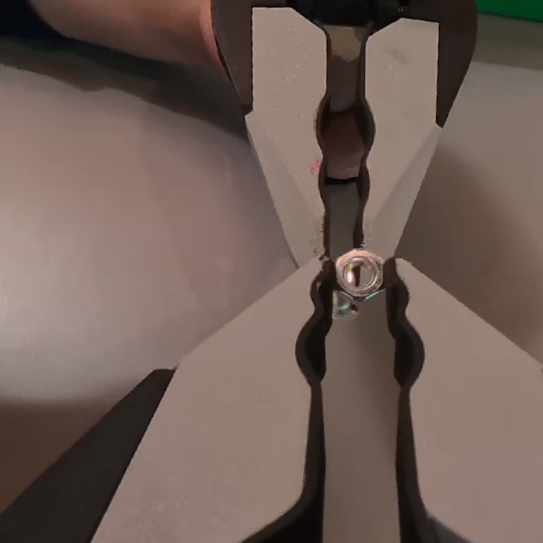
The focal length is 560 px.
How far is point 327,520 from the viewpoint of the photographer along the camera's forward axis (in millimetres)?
246

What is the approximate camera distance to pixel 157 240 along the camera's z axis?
1.017ft

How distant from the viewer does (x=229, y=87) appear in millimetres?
358

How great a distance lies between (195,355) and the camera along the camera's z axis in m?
0.10

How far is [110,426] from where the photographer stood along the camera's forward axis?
0.09 metres

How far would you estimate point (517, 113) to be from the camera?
356mm

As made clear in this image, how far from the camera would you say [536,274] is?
0.993 feet

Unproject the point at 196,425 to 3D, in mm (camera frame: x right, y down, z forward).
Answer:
(-10, 23, 85)

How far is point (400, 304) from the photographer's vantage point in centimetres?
11.4

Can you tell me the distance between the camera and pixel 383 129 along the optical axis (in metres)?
0.18
